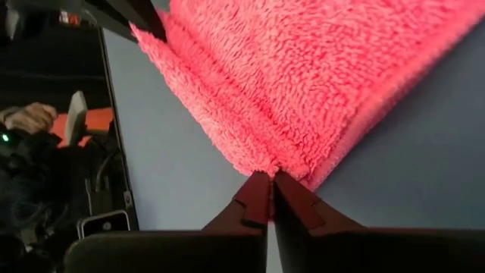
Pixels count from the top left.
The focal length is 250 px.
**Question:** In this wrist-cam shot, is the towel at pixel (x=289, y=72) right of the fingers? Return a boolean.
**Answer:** true

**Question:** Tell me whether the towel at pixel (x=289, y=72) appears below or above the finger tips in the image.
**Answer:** above

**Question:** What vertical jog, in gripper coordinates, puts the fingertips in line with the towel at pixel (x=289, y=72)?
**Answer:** up: 4.3 cm

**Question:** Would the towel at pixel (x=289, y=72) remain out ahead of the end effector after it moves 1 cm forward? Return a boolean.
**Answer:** true

